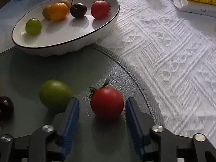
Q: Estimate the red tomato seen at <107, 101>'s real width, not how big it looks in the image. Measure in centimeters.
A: 2.7 cm.
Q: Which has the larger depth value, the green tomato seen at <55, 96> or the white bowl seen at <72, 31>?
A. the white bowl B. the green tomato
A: A
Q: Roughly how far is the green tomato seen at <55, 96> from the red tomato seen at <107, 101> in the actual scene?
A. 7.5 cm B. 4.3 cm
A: B
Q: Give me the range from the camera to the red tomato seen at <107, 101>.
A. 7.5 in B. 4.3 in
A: B
